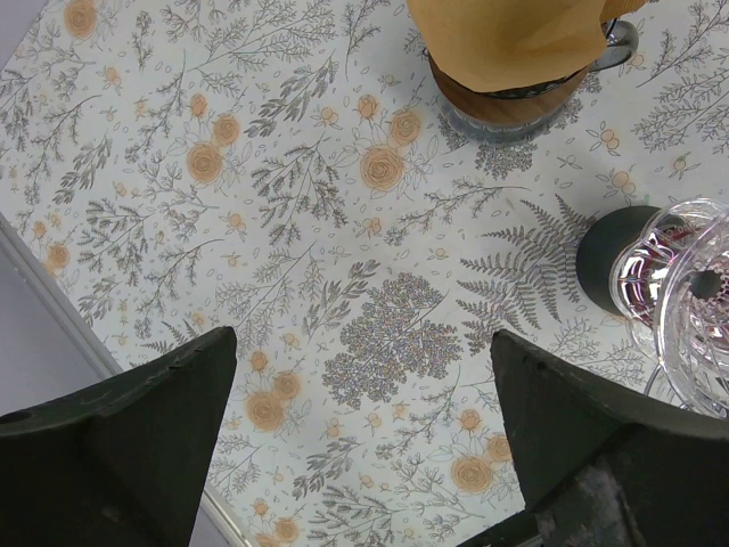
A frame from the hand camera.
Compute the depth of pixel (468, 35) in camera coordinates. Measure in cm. 23.2cm
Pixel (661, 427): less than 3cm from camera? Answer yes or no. no
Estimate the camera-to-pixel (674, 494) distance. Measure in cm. 6.0cm
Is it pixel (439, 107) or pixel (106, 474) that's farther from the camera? pixel (439, 107)
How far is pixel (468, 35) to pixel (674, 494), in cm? 23.3cm
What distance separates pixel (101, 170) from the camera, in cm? 47.7cm
